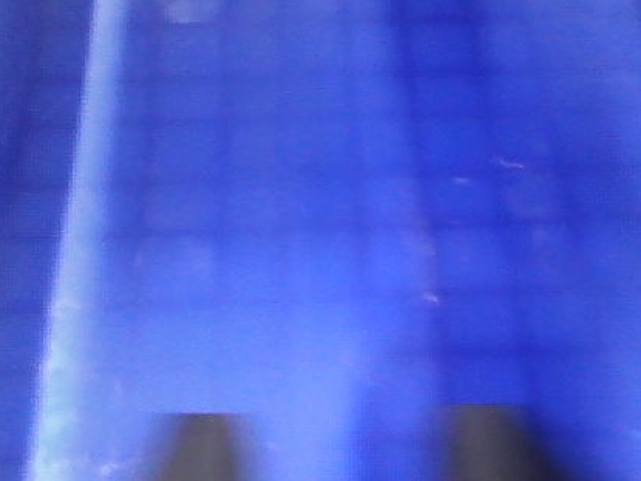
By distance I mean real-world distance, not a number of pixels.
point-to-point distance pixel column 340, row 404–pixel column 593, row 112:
19.5 centimeters
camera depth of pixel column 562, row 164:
35.3 centimeters
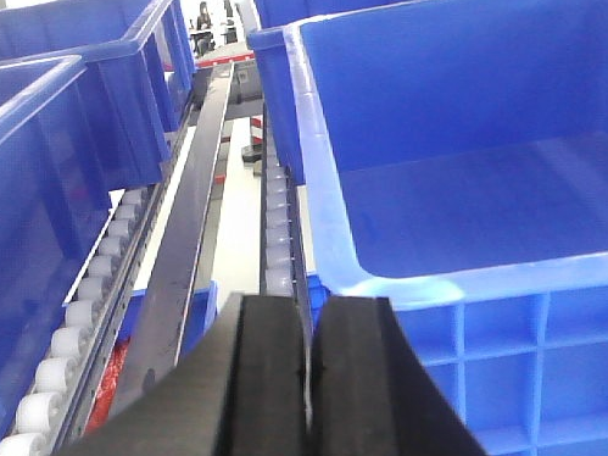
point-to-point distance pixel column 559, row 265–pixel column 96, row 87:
51.7 centimeters
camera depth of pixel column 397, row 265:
48.6 centimeters
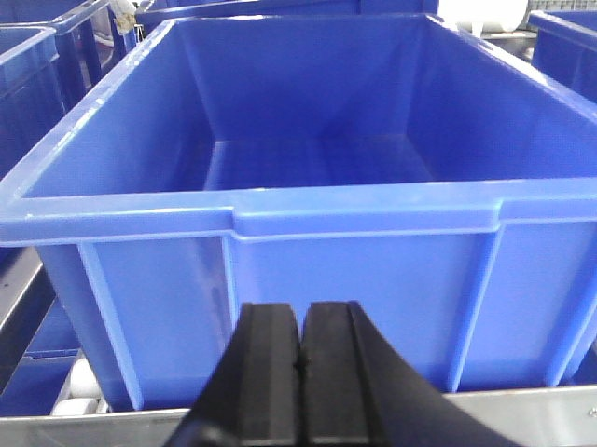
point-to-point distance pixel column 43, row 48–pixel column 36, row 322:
31.2 centimeters
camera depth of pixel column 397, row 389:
7.6 centimeters
